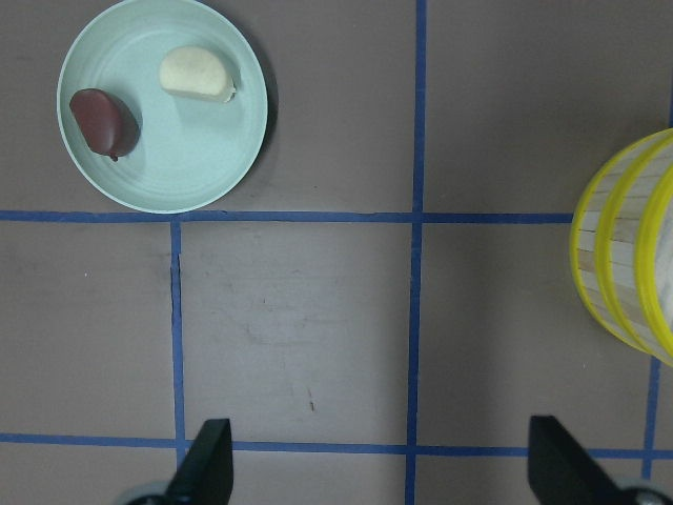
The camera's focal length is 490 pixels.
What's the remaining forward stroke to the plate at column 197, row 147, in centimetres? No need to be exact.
33cm

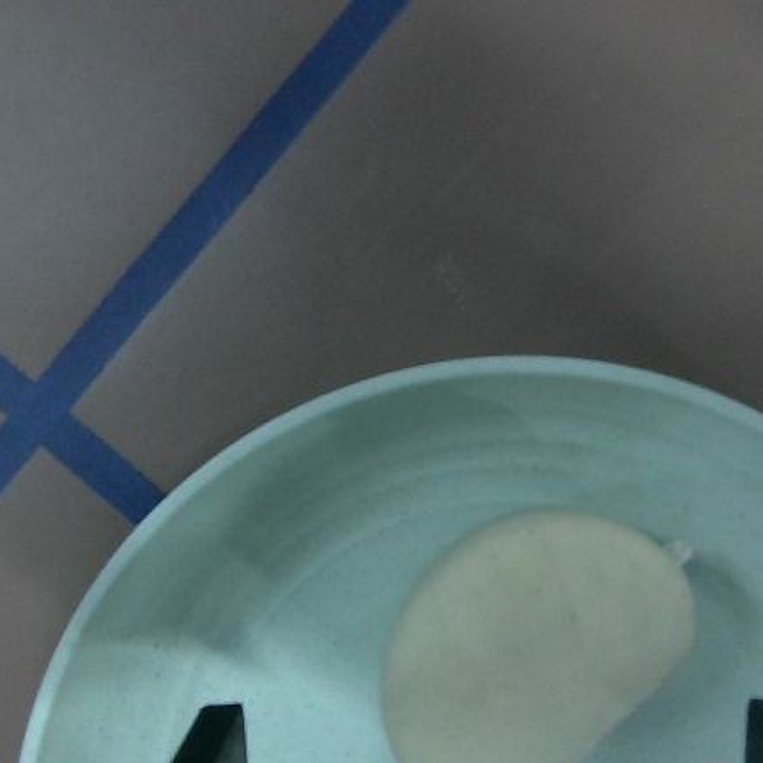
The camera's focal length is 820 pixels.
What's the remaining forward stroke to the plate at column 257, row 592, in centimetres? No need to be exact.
2cm

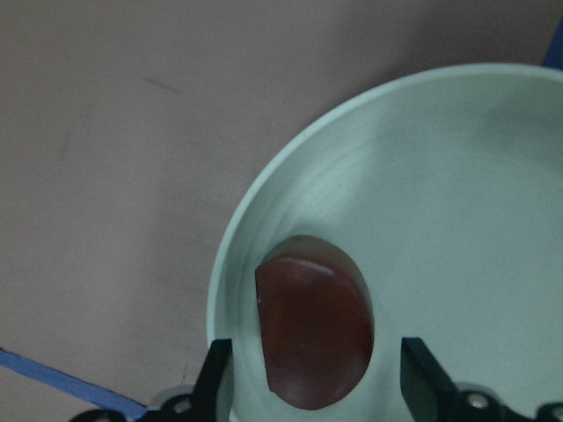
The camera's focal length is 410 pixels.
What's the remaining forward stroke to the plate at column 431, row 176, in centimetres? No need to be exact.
1cm

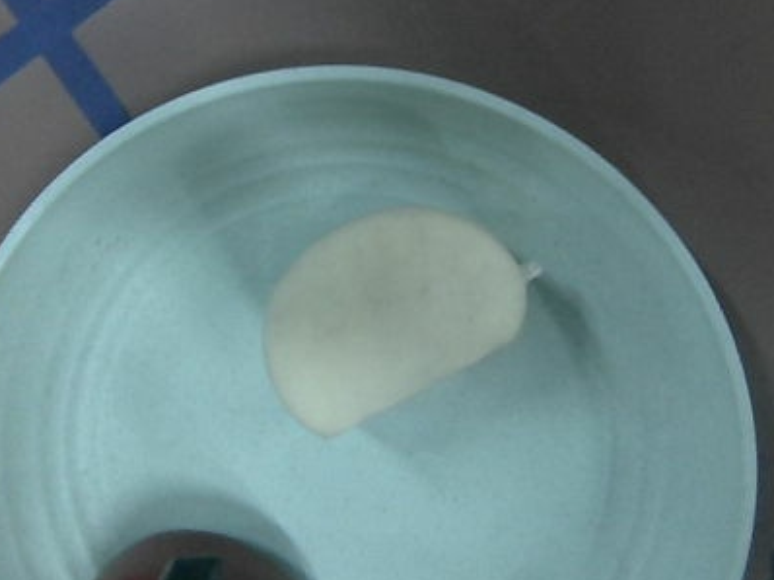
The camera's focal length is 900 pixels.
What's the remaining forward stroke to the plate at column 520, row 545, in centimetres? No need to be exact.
8cm

